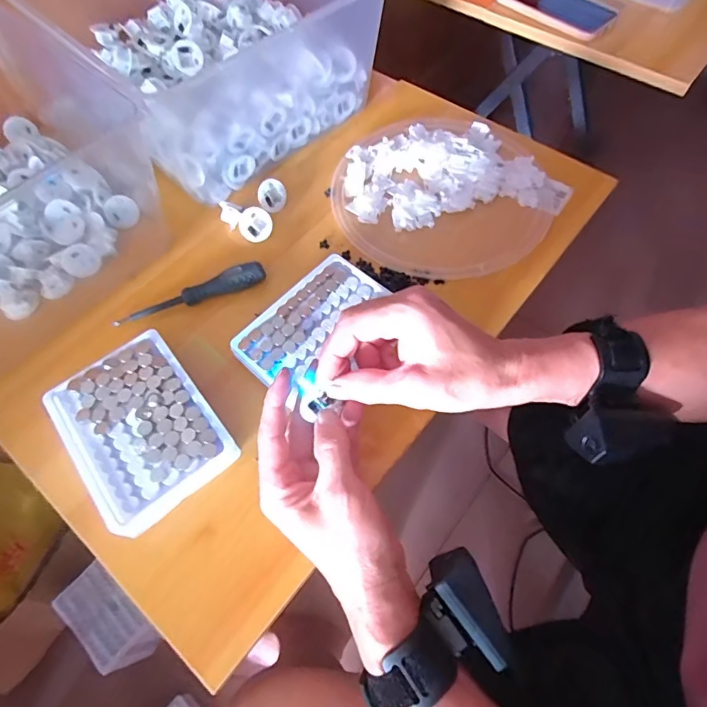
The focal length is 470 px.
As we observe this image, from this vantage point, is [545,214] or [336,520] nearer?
[336,520]

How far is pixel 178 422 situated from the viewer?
1.122 ft

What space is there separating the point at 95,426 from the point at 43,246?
0.686 ft

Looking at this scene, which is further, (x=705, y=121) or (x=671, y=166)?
(x=671, y=166)

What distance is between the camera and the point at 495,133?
1.737 ft

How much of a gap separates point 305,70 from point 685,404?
453 millimetres

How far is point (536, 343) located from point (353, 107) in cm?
38.2

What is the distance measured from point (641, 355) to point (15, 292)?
20.22 inches

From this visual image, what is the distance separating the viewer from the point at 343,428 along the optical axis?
30.9 cm

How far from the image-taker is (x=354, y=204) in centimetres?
48.8

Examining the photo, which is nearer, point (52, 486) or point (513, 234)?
point (52, 486)

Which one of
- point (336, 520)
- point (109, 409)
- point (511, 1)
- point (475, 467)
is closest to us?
point (336, 520)

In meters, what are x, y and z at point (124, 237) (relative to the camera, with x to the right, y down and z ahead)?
(-0.234, -0.118, 0.476)

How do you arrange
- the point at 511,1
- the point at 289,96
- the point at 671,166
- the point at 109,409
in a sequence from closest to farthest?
1. the point at 109,409
2. the point at 289,96
3. the point at 511,1
4. the point at 671,166

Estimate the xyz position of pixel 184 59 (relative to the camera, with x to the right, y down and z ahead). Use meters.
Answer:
(-0.181, -0.314, 0.498)

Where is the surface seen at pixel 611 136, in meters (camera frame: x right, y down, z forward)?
(0.772, -0.648, 1.393)

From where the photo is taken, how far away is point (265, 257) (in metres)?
0.464

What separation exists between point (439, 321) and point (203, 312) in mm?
237

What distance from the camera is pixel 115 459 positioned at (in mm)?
336

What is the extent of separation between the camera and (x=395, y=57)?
1169 millimetres

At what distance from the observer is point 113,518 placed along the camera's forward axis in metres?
0.313

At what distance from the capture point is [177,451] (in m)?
0.333

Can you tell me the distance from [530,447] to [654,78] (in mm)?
488
